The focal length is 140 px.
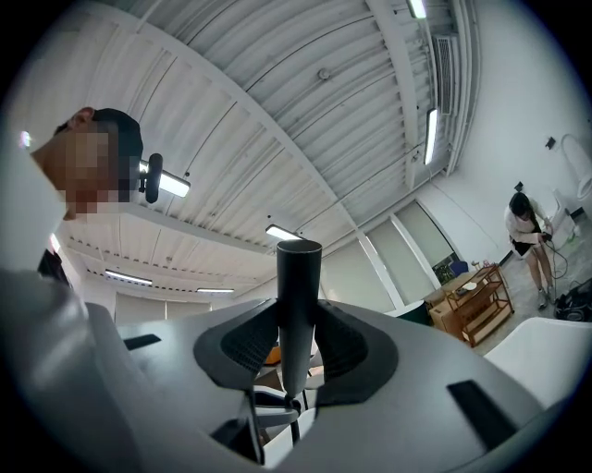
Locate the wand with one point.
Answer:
[298,296]

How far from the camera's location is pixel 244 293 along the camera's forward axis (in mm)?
5539

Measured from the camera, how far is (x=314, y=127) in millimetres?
1453

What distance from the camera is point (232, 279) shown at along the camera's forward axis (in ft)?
14.249

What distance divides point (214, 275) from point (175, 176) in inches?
141.43

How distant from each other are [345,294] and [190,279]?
4.259 m

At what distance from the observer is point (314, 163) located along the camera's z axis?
6.223ft

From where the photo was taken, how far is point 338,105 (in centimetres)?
126.6

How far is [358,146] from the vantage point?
1.805 metres

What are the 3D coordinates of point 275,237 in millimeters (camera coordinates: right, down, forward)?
(-465, 145, 3151)

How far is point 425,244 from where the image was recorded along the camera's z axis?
8.778ft

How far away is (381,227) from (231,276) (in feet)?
15.865

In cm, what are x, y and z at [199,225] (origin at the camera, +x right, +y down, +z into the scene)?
(-165.0, -9.6, 212.8)

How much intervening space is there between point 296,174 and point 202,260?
115.81 inches

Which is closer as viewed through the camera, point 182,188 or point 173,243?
point 182,188

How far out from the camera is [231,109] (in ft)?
3.414

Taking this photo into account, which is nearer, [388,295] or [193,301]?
[388,295]

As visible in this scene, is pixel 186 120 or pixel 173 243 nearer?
pixel 186 120
